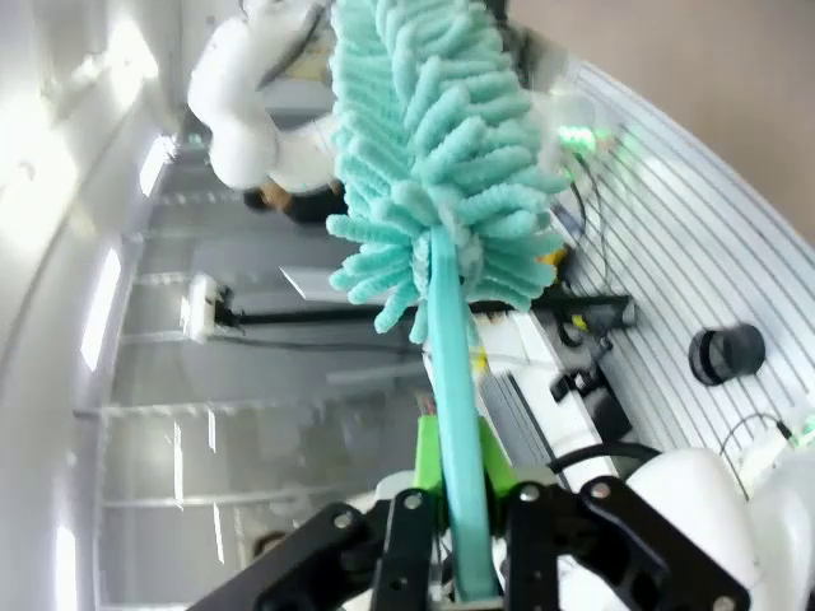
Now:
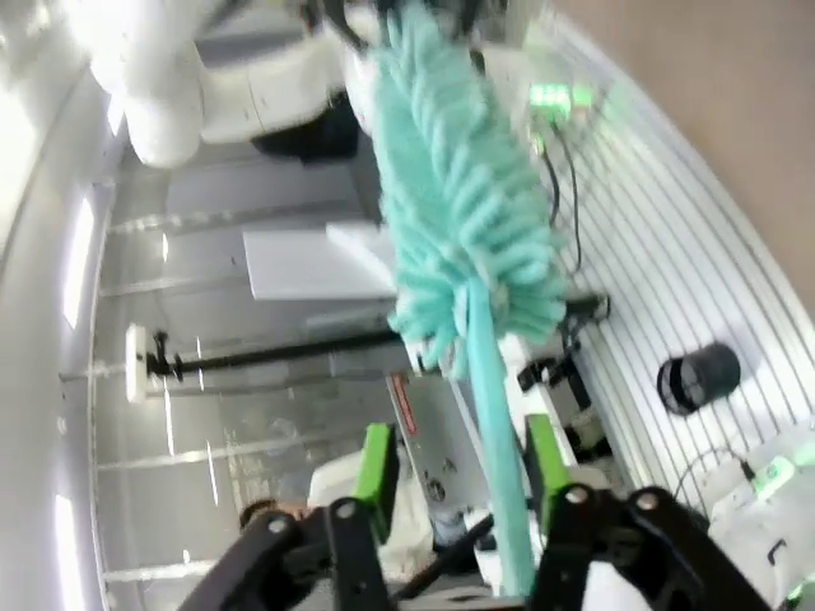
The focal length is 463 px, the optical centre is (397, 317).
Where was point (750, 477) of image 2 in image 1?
[787, 436]
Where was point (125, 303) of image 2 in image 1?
[143, 352]
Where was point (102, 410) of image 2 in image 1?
[113, 451]
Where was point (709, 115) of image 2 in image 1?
[713, 110]
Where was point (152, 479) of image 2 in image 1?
[158, 524]
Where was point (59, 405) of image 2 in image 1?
[70, 439]
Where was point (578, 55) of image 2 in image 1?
[602, 93]
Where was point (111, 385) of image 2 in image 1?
[124, 425]
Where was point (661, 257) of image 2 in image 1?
[683, 260]
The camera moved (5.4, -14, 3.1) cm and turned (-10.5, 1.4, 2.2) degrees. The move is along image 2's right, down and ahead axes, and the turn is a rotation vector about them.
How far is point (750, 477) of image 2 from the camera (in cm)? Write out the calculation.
Match in image 1: (787, 436)
Lens distortion: too large to triangulate
Depth by eye: about 41.6 cm
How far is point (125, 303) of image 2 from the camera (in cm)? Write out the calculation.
Match in image 1: (143, 352)
Lens distortion: too large to triangulate
Depth by eye: about 292.3 cm
